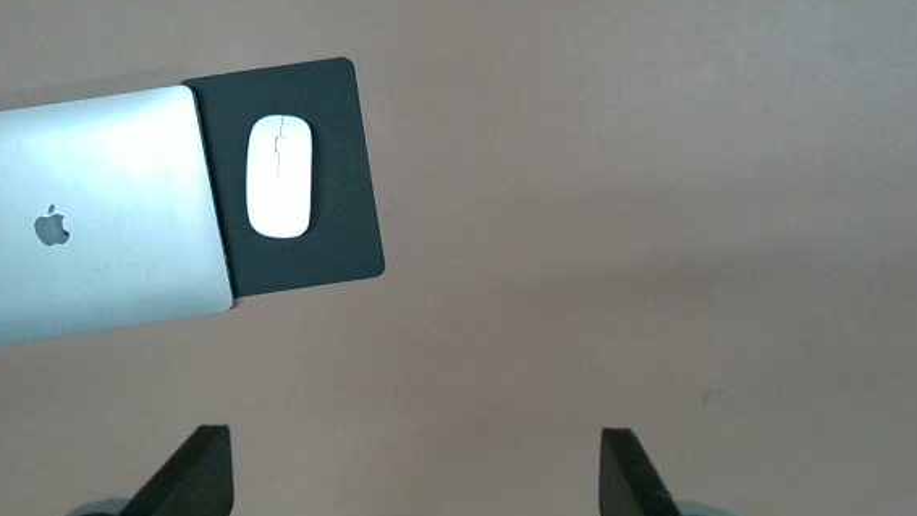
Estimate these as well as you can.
1. How much should the hand move in the plane normal to the approach direction to point right at the white mouse in inches? Leave out the unit. Positive means left and up.
[6, 3]
2. From the tips of the fingers, how far forward along the approach axis is the white mouse in inches? Leave out the unit.
16
